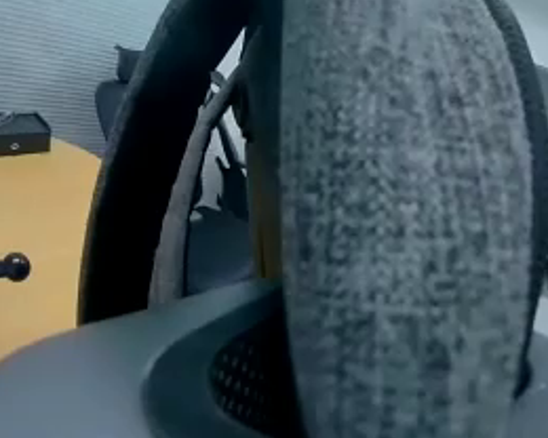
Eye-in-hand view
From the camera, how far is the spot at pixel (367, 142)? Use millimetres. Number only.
57
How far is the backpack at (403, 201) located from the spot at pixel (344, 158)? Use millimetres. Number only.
14
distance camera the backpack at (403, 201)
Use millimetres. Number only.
57
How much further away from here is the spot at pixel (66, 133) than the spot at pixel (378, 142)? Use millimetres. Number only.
1235
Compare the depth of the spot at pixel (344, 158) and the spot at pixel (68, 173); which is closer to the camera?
spot at pixel (344, 158)
